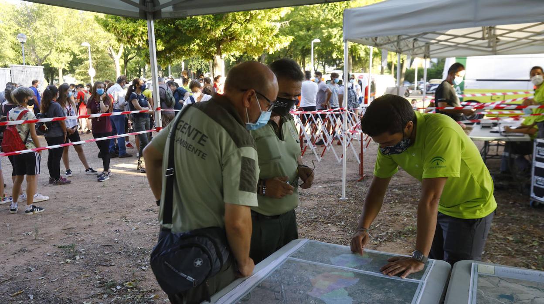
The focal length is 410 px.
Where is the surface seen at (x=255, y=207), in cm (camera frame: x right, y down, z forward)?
(-9, 30, 218)

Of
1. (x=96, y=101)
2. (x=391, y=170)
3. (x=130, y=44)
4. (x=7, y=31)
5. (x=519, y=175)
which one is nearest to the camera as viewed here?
(x=391, y=170)

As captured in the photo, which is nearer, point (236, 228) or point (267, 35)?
point (236, 228)

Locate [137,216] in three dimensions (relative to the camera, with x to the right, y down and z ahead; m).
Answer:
(-1.83, 0.87, 5.53)

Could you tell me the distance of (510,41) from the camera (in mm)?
8453

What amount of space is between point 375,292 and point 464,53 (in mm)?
10998

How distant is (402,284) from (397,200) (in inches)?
184

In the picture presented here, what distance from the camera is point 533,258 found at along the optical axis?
401cm

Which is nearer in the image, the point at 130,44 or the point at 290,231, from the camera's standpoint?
the point at 290,231

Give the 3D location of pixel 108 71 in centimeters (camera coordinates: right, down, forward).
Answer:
(-1781, -875, 4444)

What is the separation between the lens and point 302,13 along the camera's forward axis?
29.0 m

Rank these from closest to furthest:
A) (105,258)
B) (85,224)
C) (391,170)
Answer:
(391,170)
(105,258)
(85,224)

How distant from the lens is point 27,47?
38.9 meters

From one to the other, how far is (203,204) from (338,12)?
18832 mm

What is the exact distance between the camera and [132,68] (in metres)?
46.6

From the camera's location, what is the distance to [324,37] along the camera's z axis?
28500mm

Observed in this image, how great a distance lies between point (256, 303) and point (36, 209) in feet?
17.6

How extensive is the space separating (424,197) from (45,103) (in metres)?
6.61

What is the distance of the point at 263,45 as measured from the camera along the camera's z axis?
58.9 ft

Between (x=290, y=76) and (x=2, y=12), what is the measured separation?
46.2m

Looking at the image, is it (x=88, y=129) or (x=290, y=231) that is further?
(x=88, y=129)

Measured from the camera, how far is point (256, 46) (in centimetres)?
1792

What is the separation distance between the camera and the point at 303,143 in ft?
35.4
